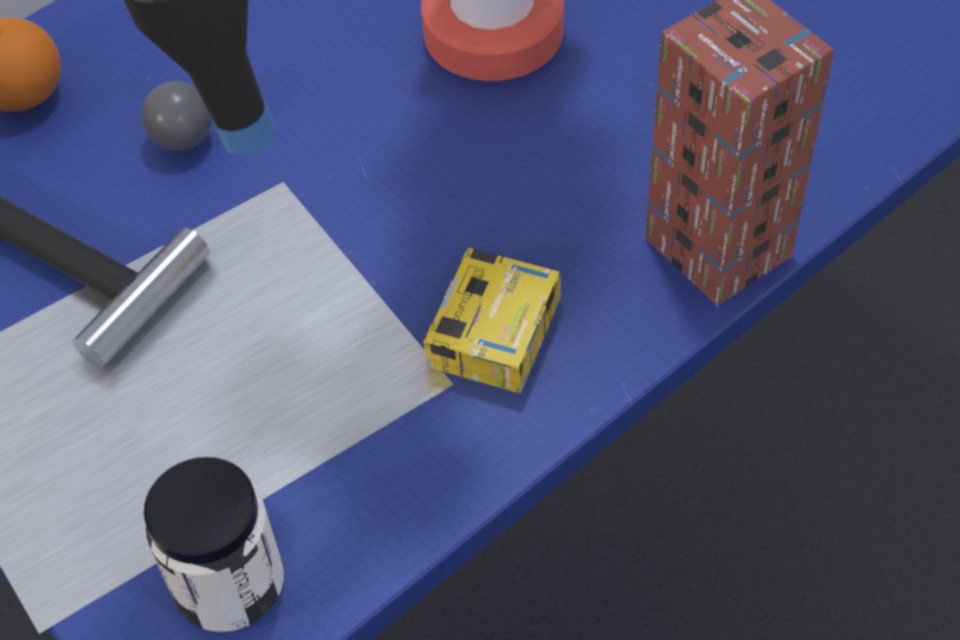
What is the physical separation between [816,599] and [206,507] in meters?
0.930

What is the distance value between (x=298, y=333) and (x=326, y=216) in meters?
0.102

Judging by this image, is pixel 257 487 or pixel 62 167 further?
pixel 62 167

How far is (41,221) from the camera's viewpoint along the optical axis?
106.5cm

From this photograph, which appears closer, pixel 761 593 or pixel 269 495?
pixel 269 495

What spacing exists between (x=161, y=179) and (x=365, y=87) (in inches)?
6.64

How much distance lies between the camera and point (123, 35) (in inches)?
47.45

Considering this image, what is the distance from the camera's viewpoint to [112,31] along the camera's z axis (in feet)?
3.965

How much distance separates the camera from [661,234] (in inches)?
41.04

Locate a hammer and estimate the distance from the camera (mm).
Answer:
[107, 277], 1033 mm

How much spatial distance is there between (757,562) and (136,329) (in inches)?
33.00

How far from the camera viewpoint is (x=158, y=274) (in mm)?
1031

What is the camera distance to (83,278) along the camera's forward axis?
41.03 inches

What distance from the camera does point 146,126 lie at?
1.104 m

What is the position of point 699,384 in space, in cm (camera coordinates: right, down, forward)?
(25.2, 7.4, 176.3)

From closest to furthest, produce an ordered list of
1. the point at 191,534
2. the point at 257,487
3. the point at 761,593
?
1. the point at 191,534
2. the point at 257,487
3. the point at 761,593

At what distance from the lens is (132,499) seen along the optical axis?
0.959m

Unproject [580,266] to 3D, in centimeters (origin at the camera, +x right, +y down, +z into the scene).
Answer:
(6.9, -3.7, 105.4)
